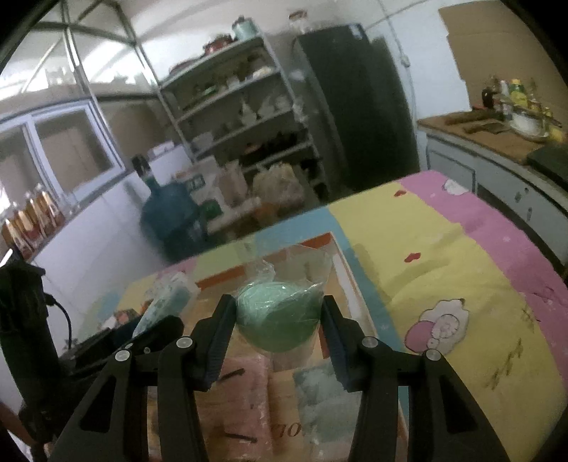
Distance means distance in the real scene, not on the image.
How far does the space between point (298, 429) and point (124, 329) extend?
0.176m

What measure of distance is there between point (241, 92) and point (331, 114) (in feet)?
2.772

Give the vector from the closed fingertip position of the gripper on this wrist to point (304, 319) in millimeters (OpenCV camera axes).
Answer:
(11, 1, -26)

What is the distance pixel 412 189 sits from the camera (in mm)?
292

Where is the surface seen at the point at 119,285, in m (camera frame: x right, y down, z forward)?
(-0.621, 0.166, 0.671)

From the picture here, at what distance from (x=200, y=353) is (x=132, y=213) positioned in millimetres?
1066

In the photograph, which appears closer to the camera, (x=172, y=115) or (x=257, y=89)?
(x=172, y=115)

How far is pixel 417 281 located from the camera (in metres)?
0.176

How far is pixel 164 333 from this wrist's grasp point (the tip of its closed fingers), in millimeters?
95

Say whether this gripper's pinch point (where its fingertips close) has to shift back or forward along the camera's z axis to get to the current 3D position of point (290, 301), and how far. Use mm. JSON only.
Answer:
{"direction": "back", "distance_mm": 29}

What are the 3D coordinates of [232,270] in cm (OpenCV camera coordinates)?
(-5.8, 3.4, 26.5)

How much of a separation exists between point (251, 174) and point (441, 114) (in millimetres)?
1636

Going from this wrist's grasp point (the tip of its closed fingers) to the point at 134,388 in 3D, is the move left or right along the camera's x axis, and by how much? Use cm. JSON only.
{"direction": "left", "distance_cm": 5.2}

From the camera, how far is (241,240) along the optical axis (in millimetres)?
388

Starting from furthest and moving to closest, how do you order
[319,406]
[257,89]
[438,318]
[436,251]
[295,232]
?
[257,89], [295,232], [436,251], [438,318], [319,406]

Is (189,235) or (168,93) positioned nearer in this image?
(189,235)

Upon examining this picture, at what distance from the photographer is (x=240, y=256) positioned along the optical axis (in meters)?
0.349

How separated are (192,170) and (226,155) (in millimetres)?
806

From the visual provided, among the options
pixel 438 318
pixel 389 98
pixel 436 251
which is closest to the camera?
pixel 438 318

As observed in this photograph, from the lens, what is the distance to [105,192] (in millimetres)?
725

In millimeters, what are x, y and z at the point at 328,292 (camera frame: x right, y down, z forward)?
(50, 49, 213)

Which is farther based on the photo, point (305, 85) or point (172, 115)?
point (305, 85)

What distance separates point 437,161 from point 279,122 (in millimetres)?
1458

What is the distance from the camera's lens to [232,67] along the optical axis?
1532 mm

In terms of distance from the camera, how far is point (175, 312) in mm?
154

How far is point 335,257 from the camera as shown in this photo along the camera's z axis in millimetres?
231

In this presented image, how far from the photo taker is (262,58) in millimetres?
1465
